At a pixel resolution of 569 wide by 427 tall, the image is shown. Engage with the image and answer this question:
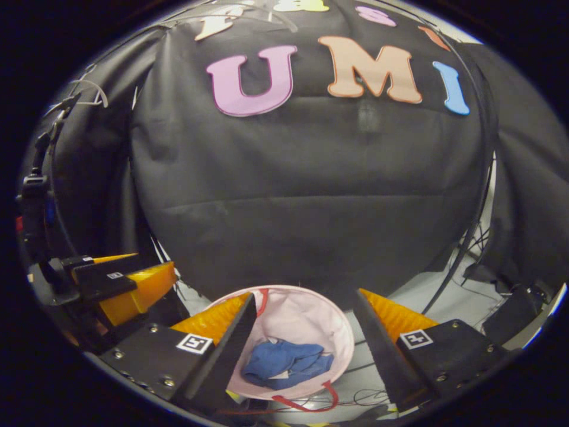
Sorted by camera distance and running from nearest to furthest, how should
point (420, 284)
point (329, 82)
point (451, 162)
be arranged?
1. point (329, 82)
2. point (451, 162)
3. point (420, 284)

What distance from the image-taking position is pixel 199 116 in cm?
49.2

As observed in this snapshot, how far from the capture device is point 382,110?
445 millimetres

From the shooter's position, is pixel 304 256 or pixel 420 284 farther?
pixel 420 284

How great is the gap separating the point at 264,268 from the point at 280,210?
0.857ft

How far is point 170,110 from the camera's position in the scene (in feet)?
1.543

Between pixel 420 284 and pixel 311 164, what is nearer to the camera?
pixel 311 164

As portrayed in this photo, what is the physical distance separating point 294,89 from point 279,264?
0.660 m

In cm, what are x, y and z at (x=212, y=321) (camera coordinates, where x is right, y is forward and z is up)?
(-4.8, 9.6, -7.7)

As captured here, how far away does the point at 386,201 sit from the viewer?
0.565 meters

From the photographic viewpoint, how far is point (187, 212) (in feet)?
1.950

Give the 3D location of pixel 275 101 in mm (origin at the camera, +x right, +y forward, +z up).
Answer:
(-35, 460, 369)

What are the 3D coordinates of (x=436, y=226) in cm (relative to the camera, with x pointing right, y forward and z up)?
(64.6, 61.8, -5.8)

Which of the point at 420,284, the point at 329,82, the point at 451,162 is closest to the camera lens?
the point at 329,82

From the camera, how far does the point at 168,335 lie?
6.5 cm

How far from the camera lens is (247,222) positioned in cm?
60.3

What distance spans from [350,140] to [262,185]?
0.305 meters

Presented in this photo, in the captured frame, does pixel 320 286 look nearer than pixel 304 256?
No

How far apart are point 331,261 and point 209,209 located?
47.6cm

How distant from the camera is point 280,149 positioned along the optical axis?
0.518 m

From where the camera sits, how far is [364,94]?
42.8 centimetres

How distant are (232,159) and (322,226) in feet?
1.225

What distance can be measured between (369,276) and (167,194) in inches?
34.95
